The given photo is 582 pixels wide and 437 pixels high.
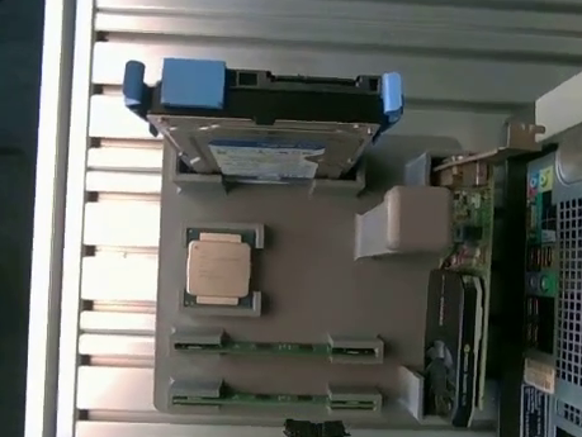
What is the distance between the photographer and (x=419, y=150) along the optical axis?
0.372 m

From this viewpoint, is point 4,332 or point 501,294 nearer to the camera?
point 501,294

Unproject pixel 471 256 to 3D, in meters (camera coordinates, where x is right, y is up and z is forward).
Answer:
(0.108, -0.023, 0.298)

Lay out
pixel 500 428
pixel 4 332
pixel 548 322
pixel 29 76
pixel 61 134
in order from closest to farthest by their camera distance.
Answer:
pixel 548 322 < pixel 500 428 < pixel 61 134 < pixel 4 332 < pixel 29 76

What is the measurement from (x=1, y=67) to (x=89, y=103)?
3.574ft

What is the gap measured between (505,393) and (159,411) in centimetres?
24.9

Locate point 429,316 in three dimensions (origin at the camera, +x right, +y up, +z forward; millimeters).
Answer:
(92, -65, 328)

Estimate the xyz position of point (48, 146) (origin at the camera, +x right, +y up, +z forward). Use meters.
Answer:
(-0.178, 0.053, 0.369)

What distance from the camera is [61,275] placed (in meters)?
0.366

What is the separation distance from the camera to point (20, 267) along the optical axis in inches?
47.16

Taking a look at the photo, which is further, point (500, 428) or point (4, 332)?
point (4, 332)

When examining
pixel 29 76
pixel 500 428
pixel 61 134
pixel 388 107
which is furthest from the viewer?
pixel 29 76

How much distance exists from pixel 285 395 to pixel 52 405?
172mm

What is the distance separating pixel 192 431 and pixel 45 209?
19.5 cm

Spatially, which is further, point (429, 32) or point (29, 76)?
point (29, 76)

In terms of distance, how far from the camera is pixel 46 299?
0.358m

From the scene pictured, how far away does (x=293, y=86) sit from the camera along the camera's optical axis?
219 millimetres

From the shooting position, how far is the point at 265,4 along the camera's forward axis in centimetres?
38.8

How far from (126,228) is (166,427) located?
5.84 inches

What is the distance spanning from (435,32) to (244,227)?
21.0cm

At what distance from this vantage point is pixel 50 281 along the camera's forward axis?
14.15 inches

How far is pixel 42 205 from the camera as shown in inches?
14.40

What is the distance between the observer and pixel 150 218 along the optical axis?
0.366 metres
